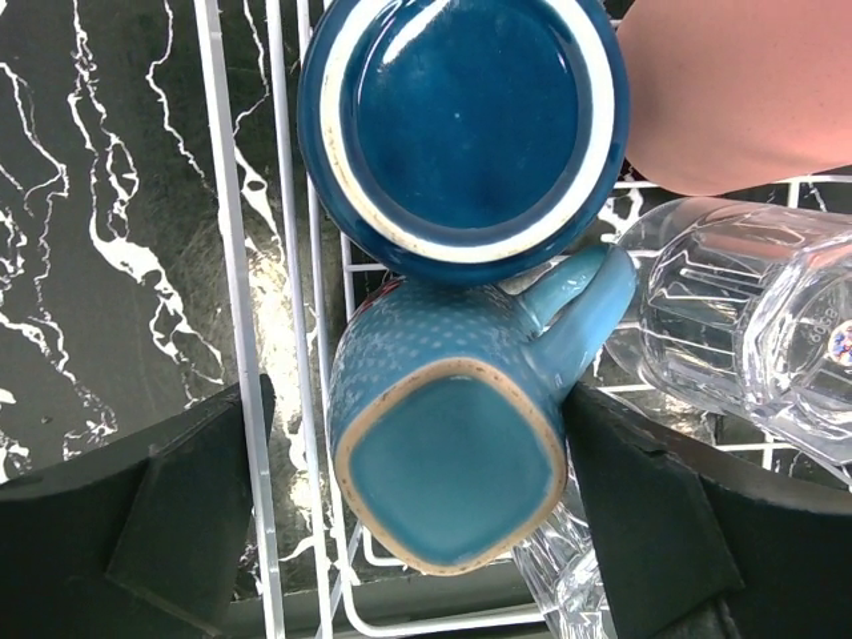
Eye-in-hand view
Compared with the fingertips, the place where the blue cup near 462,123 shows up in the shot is higher.
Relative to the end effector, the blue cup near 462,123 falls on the right.
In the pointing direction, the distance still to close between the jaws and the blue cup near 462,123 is 3.6cm.
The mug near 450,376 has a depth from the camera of 12.2cm.
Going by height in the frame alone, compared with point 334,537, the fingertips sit higher.
